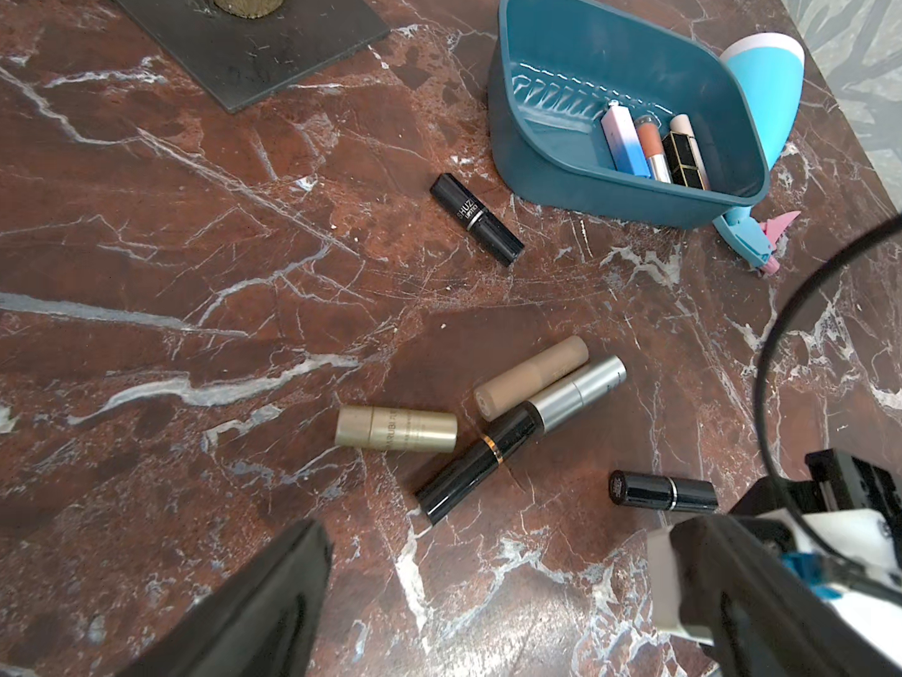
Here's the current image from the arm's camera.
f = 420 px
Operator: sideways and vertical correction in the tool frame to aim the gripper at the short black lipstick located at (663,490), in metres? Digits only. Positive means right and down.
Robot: (0.100, 0.137)
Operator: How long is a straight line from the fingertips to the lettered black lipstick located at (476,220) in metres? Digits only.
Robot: 0.224
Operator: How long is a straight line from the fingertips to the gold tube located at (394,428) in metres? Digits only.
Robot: 0.144
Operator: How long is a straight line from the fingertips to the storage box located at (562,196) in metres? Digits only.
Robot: 0.256
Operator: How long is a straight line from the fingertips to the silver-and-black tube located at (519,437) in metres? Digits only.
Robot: 0.156
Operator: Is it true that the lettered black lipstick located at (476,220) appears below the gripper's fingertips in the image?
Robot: no
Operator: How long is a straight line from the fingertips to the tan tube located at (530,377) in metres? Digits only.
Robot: 0.171
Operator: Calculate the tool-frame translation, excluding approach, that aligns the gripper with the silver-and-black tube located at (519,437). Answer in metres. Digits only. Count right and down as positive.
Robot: (0.006, 0.092)
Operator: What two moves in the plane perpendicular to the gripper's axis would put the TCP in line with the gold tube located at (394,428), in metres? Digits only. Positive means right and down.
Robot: (-0.062, 0.070)
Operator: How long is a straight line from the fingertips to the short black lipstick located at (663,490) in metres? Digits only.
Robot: 0.213
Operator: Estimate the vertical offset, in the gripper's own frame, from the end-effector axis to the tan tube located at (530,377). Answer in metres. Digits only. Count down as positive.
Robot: 0.072
